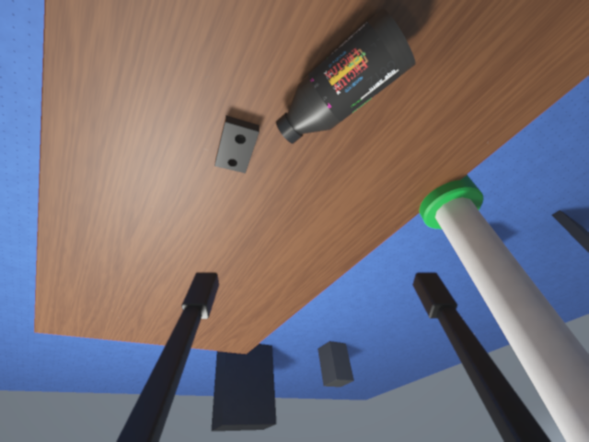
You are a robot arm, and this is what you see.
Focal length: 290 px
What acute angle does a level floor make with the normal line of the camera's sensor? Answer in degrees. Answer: 43
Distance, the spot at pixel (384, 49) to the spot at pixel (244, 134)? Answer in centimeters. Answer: 16
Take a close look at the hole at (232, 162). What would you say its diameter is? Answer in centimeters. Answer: 1
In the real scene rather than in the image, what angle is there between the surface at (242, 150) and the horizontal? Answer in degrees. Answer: 0
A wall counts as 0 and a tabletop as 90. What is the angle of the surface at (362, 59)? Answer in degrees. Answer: 52
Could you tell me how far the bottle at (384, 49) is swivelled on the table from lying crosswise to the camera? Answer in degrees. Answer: 40
